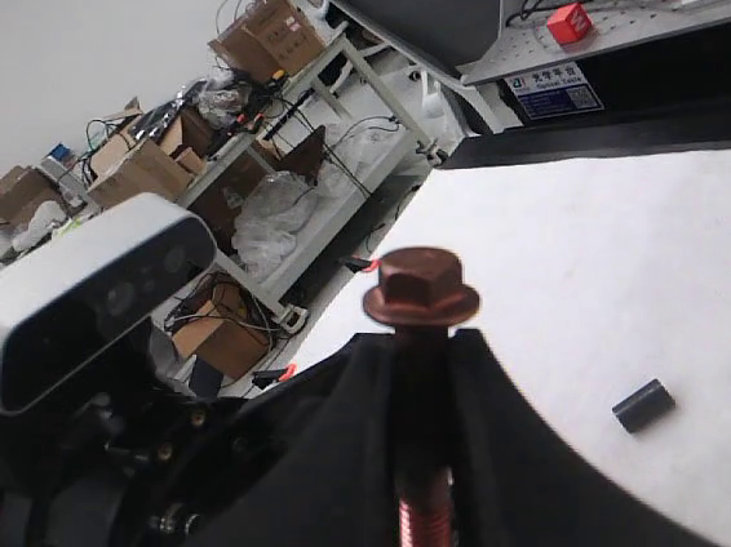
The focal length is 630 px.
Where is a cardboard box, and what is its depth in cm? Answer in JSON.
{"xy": [227, 346], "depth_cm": 257.3}
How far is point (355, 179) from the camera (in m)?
2.877
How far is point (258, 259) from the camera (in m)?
2.827
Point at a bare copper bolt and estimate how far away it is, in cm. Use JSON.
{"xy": [420, 298], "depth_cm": 10.3}
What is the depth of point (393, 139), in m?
2.987
